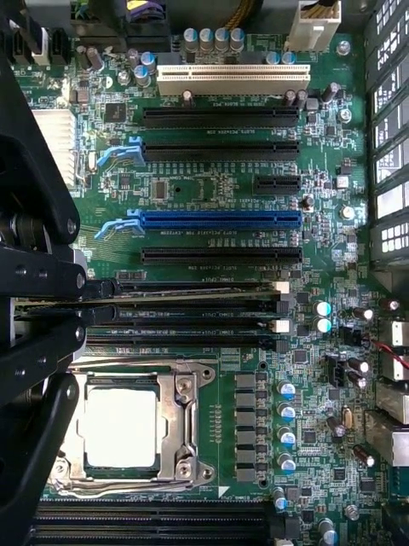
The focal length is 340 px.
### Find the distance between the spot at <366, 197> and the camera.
19.8 centimeters, roughly.

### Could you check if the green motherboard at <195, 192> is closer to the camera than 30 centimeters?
yes

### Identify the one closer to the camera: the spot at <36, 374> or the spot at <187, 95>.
The spot at <36, 374>, it seems.

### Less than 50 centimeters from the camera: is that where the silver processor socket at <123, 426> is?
yes

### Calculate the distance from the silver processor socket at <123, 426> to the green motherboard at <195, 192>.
Somewhere around 14.0 centimeters.

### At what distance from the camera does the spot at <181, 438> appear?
The spot at <181, 438> sits about 18.7 centimeters away.

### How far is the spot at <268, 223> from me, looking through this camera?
Somewhere near 18.8 centimeters.

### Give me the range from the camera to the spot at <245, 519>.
Close to 18.7 centimeters.

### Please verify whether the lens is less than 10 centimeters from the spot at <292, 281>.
no

